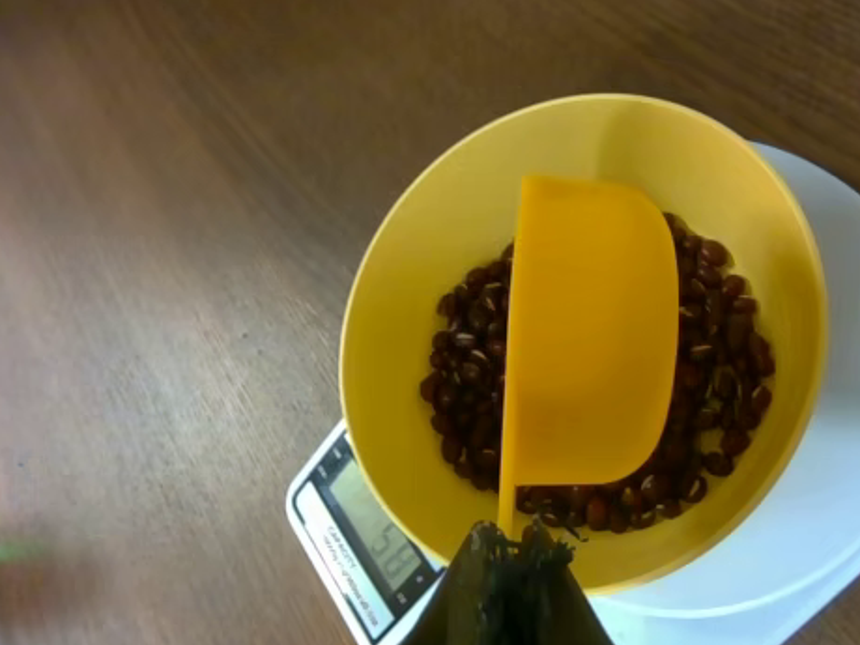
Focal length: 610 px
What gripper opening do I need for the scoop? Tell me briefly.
I'd put it at 30mm.
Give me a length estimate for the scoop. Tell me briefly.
It's about 56mm long.
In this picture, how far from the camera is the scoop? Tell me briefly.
It's roughly 105mm from the lens.
